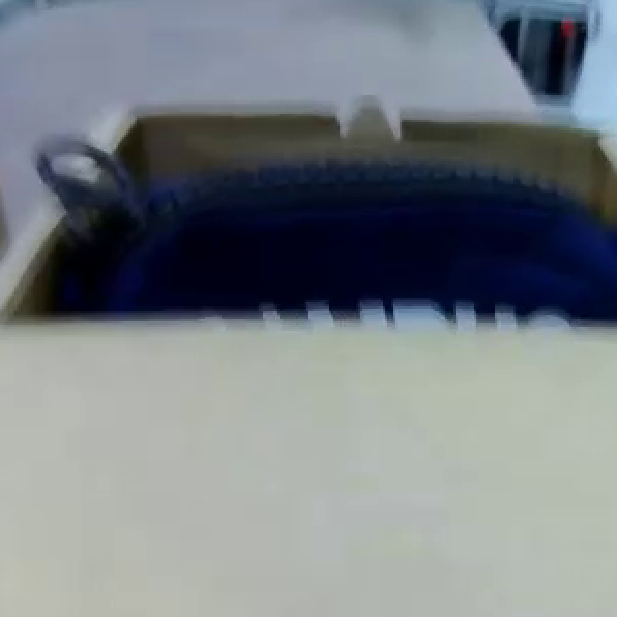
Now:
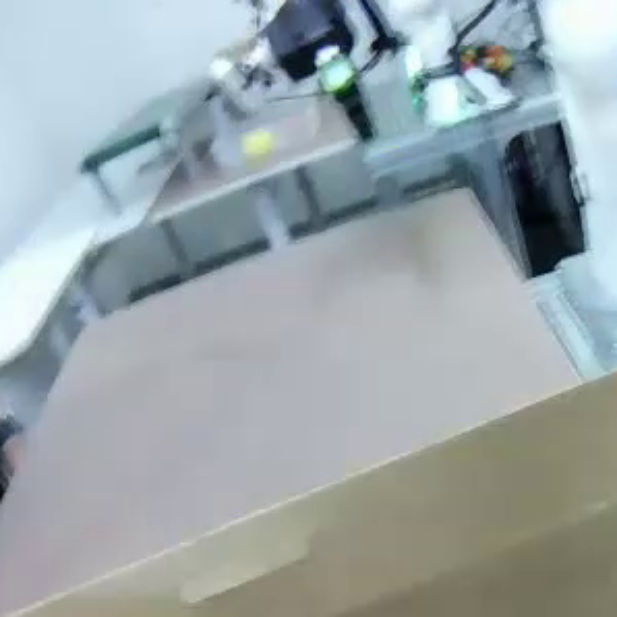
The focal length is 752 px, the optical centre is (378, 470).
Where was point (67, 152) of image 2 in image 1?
out of view
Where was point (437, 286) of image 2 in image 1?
[421, 44]
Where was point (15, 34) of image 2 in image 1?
out of view
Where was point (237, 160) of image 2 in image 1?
out of view
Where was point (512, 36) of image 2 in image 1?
out of view
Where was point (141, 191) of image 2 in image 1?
out of view
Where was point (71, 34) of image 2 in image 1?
out of view
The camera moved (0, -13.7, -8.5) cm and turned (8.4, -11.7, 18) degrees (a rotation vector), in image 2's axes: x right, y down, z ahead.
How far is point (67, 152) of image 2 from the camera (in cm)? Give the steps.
Same point in image 1: out of view, so can't triangulate
Depth ≈ 311.0 cm
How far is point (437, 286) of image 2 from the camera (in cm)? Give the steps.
Same point in image 1: (421, 44)
Lens distortion: too large to triangulate
Depth ≈ 78.5 cm
